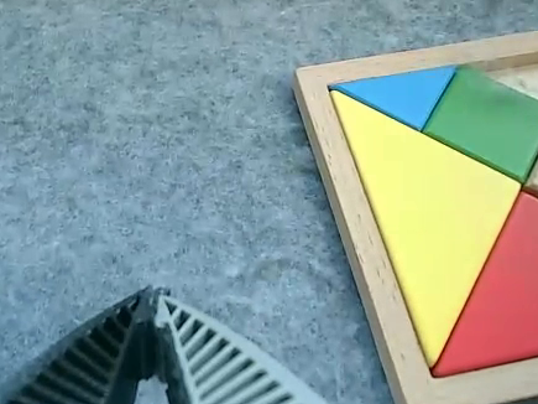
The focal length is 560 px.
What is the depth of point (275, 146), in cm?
19.5
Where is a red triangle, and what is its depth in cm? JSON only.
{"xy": [525, 306], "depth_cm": 16.0}
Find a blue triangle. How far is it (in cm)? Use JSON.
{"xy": [408, 96], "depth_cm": 19.2}
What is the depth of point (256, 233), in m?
0.181
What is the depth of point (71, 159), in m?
0.193
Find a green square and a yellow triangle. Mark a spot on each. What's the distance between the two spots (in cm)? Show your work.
Green square: pixel (497, 124), depth: about 18.6 cm
Yellow triangle: pixel (439, 202), depth: about 17.4 cm
Gap in the image plane: about 3.6 cm
Depth gap = 18.6 - 17.4 = 1.2 cm
Distance = sqrt(gap in the image plane^2 + depth gap^2) = sqrt(3.6^2 + 1.2^2) = 3.8 cm
